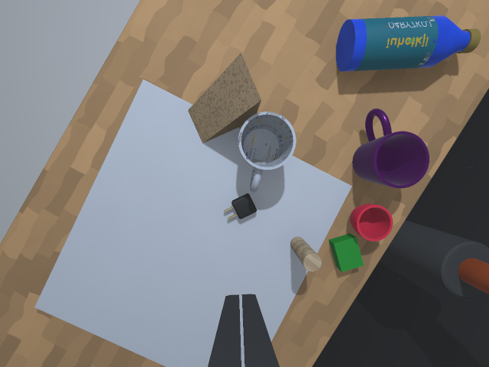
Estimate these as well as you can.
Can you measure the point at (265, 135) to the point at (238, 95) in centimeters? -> 10.4 cm.
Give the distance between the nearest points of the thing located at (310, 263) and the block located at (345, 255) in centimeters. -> 3.8 cm.
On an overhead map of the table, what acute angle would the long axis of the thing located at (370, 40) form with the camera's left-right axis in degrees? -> 3°.
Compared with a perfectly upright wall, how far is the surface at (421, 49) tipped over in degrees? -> 53°.
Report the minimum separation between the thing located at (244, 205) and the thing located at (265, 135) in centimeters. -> 1.8 cm.
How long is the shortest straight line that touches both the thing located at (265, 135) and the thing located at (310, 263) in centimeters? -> 10.0 cm.
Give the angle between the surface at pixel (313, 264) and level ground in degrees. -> 0°.
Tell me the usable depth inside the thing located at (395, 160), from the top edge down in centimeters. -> 6.6 cm.
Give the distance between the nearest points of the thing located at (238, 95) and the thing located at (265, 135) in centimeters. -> 0.6 cm.
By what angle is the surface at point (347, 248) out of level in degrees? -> 0°.
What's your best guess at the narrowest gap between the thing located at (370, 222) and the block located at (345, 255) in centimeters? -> 0.5 cm.
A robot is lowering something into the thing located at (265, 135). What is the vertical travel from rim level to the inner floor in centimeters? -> 7.9 cm.
